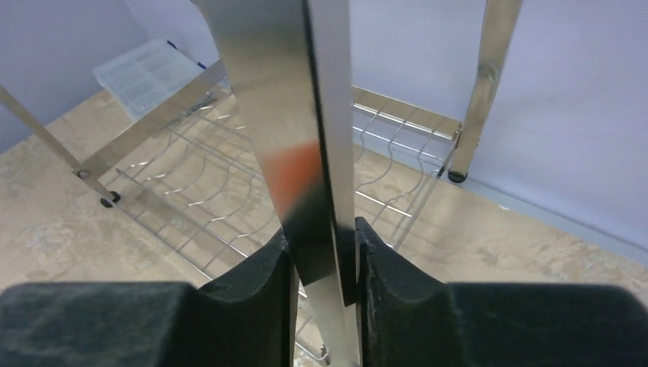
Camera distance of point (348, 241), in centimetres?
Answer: 9.7 centimetres
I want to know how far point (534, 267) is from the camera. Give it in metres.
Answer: 0.336 metres
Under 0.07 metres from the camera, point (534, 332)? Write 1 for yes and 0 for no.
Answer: 1
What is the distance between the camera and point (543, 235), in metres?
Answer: 0.355 metres
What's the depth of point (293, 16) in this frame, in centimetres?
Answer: 4.8 centimetres
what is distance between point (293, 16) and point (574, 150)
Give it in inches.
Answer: 14.6 inches
